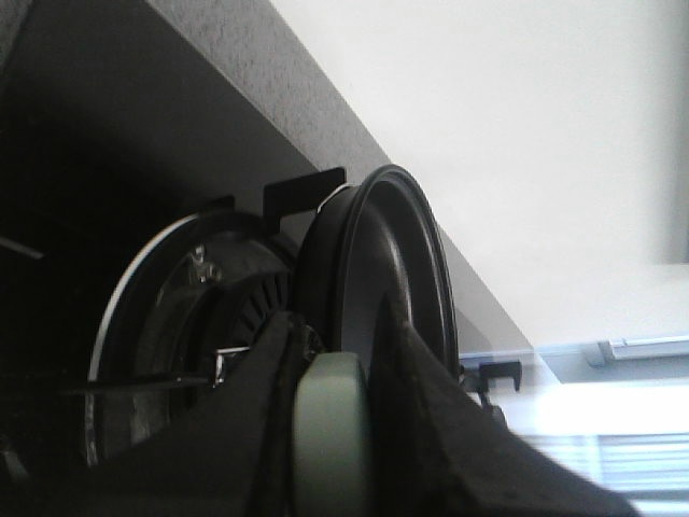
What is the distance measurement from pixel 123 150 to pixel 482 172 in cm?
41.5

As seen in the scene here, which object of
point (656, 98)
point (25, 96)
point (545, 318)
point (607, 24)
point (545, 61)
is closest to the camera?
point (25, 96)

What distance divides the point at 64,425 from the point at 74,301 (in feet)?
0.146

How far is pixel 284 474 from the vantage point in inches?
3.31

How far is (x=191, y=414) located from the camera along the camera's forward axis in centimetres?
7.6

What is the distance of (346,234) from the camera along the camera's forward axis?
0.636ft

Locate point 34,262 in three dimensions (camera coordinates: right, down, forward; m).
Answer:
(-0.111, 0.010, 0.190)

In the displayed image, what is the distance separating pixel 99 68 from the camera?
0.772 ft

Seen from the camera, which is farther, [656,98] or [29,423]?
[656,98]

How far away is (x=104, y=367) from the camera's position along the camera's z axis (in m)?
0.189

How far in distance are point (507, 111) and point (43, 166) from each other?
38.9cm

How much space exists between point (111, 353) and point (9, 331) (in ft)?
0.108

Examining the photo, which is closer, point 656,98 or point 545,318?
point 656,98

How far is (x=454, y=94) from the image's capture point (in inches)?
18.09

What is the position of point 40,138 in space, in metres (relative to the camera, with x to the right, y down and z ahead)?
(-0.116, -0.036, 0.202)

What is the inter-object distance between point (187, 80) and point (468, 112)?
27.7cm

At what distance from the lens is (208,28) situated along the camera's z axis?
0.317 metres

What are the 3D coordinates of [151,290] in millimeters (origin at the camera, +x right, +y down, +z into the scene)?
(-78, 22, 213)

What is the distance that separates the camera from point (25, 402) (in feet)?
0.583

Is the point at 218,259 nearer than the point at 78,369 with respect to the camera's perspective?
No

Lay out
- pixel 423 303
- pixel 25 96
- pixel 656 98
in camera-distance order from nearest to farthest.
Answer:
pixel 25 96 → pixel 423 303 → pixel 656 98

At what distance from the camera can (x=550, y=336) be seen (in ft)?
3.673

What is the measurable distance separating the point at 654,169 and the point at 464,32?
289 millimetres
